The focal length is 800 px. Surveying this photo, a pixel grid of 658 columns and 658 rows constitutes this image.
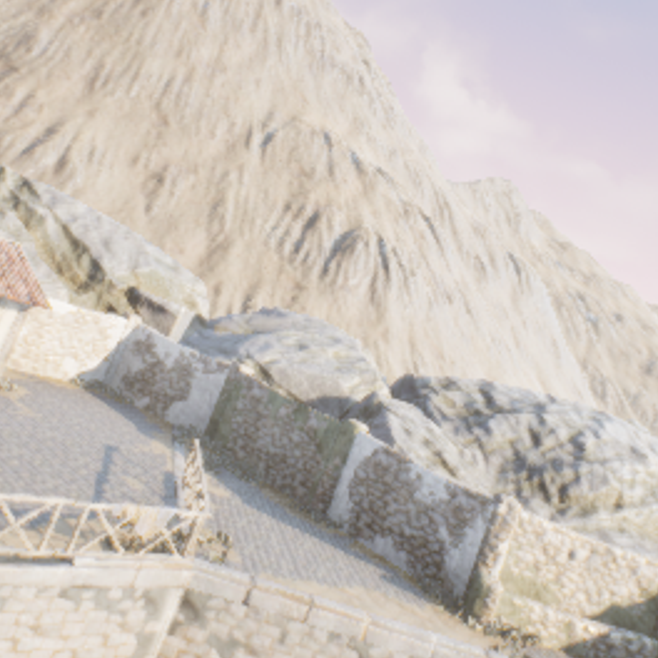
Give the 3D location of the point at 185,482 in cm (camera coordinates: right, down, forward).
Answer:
(-407, 422, 2393)

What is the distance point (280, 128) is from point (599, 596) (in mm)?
59441

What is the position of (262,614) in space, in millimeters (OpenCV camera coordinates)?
(-1422, 6164, 18858)

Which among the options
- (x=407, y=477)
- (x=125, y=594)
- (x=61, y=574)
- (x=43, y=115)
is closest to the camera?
(x=61, y=574)

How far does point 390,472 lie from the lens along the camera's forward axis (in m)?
26.0

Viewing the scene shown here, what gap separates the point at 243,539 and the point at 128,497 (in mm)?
3160

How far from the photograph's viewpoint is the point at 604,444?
33.6 meters

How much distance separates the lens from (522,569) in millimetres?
23745

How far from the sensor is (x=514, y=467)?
102 feet

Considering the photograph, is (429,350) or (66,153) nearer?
(66,153)

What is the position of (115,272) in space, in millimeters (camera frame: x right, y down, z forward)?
(-9533, -2706, 36199)

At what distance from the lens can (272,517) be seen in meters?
25.1

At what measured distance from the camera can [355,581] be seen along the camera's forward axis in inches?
868

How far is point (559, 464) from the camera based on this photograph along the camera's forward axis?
102ft

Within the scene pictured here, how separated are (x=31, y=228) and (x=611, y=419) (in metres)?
28.0

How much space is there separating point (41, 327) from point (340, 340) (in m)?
13.4

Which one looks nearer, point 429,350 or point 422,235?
point 429,350

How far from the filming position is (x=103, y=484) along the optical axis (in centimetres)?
2183

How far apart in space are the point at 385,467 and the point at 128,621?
10534 millimetres

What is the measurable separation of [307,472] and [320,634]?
922 centimetres

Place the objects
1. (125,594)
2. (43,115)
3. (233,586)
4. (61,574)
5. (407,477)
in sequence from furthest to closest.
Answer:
(43,115)
(407,477)
(233,586)
(125,594)
(61,574)

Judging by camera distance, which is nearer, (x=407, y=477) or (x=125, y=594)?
(x=125, y=594)

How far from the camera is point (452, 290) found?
73.2 m
